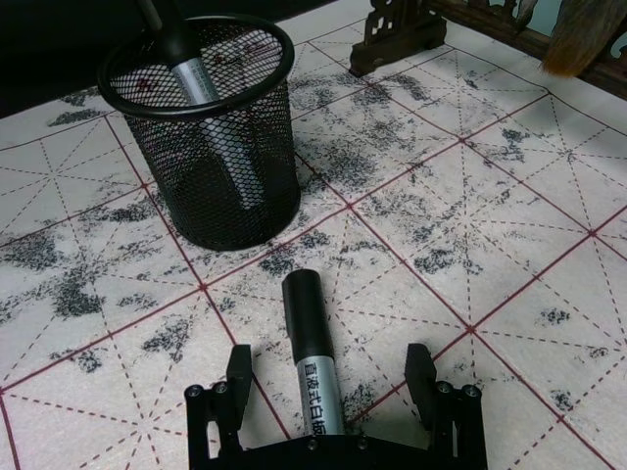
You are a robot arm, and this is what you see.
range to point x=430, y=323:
19.3 centimetres
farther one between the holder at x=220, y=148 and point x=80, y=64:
point x=80, y=64
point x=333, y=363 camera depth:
17.2 centimetres
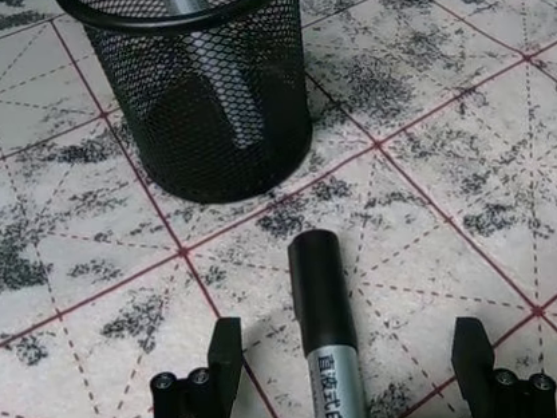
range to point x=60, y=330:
20.9 centimetres
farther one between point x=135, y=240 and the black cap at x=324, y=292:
point x=135, y=240
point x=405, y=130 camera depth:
24.8 centimetres
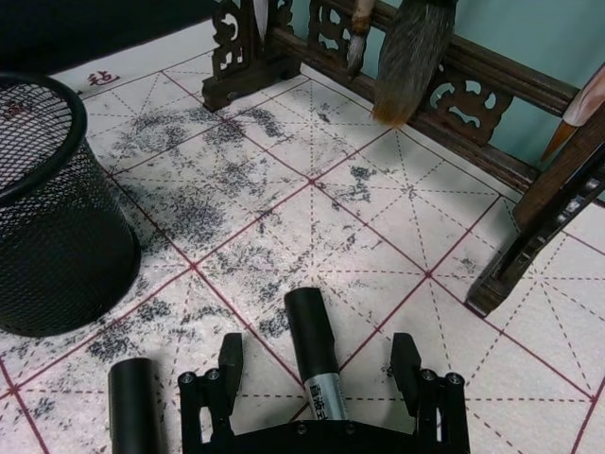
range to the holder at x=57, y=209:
14.6 centimetres
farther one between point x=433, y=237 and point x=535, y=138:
point x=535, y=138
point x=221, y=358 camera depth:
14.6 centimetres
